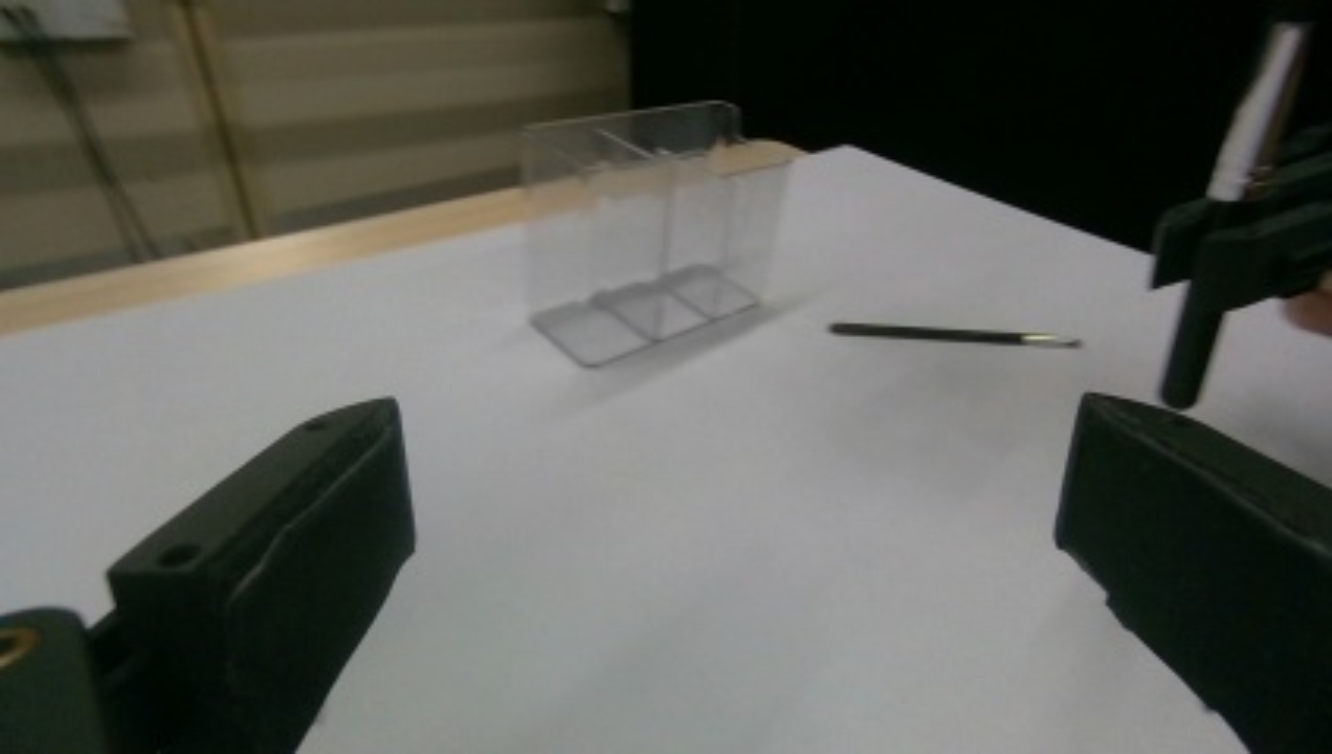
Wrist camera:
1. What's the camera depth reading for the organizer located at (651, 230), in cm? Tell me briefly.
30.6 cm, roughly.
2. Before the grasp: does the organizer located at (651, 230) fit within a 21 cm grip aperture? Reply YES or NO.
YES.
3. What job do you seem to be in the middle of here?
It looks like slim pen-like items are being picked up, probably to go into the clear divided holder.
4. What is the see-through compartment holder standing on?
The white tabletop
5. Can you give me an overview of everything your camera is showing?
Two dark gripper jaws are spread open over a white tabletop, with a clear plastic holder split into compartments standing further back. A thin dark stick with a shiny tip lies on the table, and at the right another dark gripper holds a slender black and white item. Behind the table are a beige, striped-looking wall on the left and a black area on the right.
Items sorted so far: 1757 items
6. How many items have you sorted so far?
1757 items
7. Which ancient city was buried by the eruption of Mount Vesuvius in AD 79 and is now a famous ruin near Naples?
Pompeii was buried by the eruption of Mount Vesuvius in AD 79.
